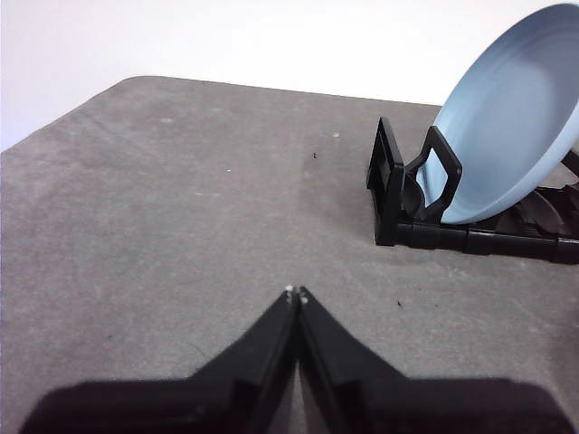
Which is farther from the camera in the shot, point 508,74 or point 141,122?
point 141,122

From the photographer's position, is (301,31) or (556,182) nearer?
(556,182)

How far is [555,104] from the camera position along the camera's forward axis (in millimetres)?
327

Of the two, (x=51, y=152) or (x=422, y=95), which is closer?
(x=51, y=152)

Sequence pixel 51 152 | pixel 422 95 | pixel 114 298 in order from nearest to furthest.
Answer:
pixel 114 298 < pixel 51 152 < pixel 422 95

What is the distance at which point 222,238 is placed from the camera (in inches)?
13.76

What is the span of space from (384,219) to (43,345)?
26.0 centimetres

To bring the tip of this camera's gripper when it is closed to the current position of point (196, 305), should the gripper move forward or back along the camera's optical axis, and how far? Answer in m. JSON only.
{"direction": "forward", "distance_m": 0.150}

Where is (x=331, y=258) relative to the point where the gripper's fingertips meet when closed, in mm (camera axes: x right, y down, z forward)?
(29, 7, 207)

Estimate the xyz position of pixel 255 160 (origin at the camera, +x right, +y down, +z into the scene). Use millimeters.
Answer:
(-48, -67, 481)

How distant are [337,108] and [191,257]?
0.420m

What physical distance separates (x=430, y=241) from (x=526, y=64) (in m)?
0.186

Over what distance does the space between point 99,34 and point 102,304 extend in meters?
0.593

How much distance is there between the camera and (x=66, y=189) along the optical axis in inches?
15.42

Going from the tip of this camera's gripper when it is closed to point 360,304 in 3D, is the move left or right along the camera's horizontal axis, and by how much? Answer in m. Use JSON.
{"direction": "right", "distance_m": 0.047}

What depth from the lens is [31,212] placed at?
0.357m

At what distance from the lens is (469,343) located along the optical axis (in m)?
0.275

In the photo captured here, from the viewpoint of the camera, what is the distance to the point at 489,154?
1.260 ft

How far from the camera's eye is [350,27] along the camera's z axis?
0.679 m

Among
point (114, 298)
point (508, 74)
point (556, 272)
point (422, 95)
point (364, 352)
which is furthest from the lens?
point (422, 95)

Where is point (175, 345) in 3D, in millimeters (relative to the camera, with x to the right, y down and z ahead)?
(-75, 79, 254)

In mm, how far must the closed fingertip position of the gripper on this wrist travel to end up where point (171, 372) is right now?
143

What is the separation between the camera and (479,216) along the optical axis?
322 mm

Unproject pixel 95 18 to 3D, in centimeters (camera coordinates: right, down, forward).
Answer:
(-33.2, -33.0, 68.3)

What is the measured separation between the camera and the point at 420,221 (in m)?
0.356

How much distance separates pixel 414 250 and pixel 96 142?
379mm

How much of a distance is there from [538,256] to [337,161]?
23.5 centimetres
